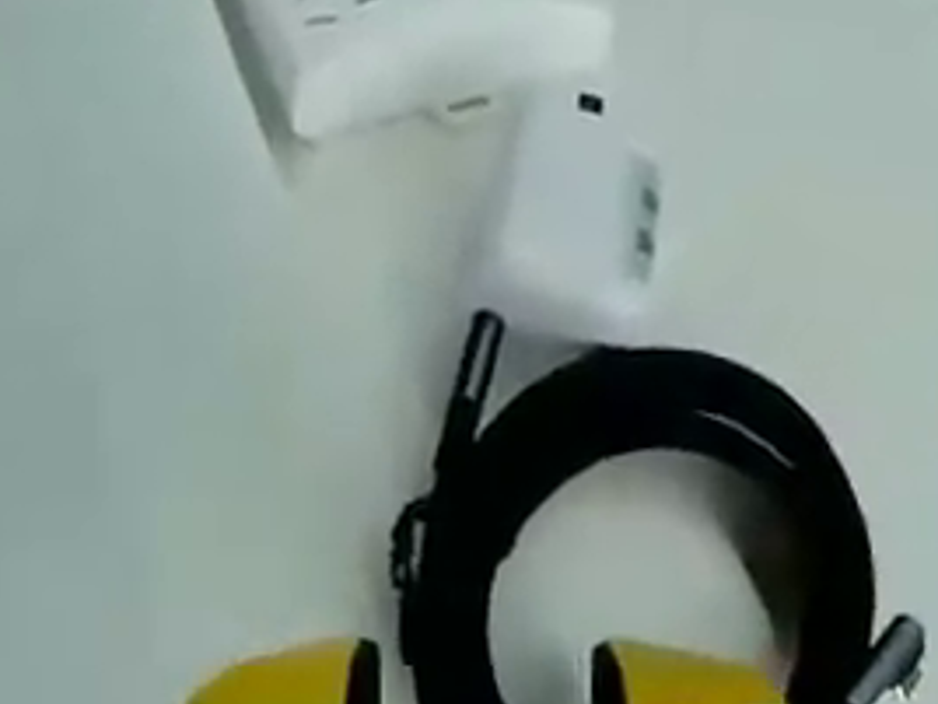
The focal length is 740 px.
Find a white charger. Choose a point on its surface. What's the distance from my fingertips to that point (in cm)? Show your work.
Where the fingertips would meet: at (548, 631), depth ~ 12.8 cm
White charger: at (575, 222), depth ~ 13.9 cm
Forward = object depth - fingertip depth = 13.9 - 12.8 = 1.1 cm
Right of the fingertips ~ 0.6 cm
Down from the fingertips ~ -7.6 cm
Distance = sqrt(forward**2 + right**2 + down**2) = sqrt(1.1**2 + 0.6**2 + (-7.6)**2) = 7.7 cm
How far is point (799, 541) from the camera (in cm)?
15.1
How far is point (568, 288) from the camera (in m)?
0.136
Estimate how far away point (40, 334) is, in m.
0.155
